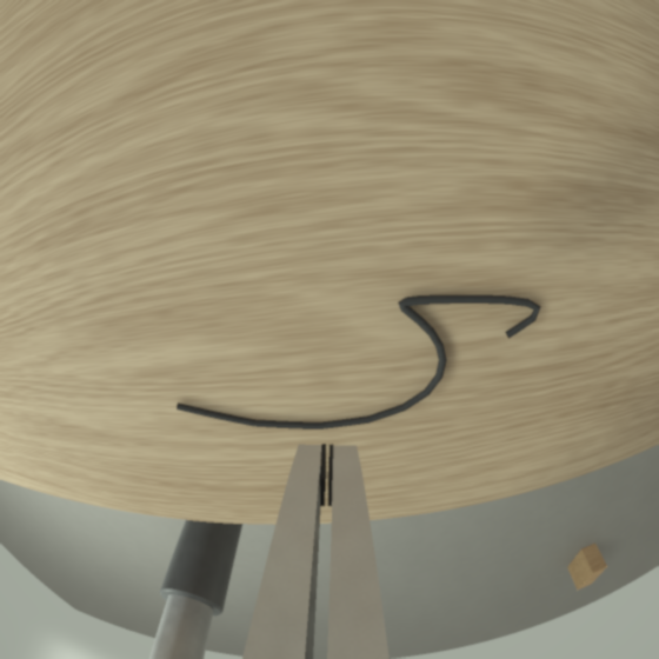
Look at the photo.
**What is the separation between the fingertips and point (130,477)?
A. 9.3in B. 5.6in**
A. 9.3in

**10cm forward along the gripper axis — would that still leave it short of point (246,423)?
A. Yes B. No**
B. No

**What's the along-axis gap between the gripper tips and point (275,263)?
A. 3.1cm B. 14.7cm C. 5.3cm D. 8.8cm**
D. 8.8cm

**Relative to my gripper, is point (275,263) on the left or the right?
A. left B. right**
A. left

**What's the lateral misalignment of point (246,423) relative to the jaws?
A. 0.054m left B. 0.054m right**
A. 0.054m left

